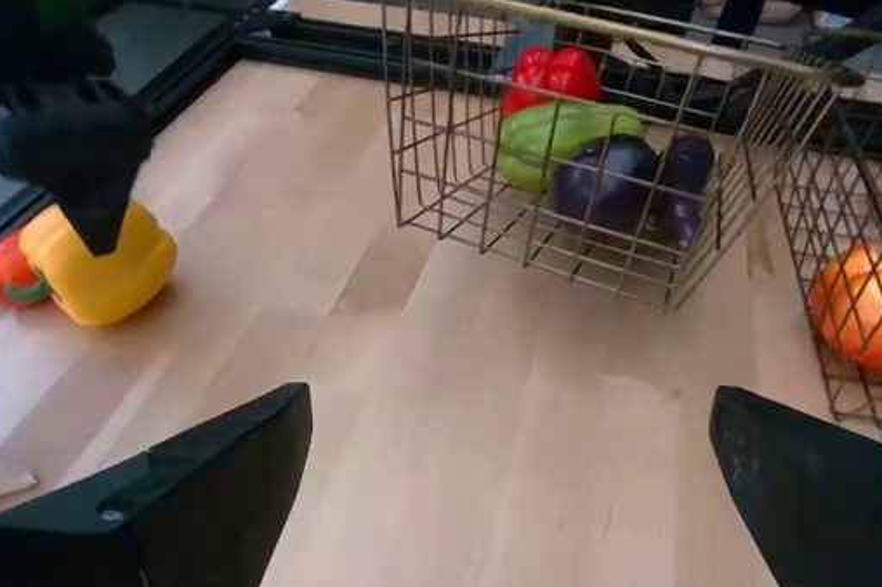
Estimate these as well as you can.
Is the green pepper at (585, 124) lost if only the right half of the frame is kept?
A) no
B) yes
A
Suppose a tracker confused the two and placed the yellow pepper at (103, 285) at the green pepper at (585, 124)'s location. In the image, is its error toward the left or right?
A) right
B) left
A
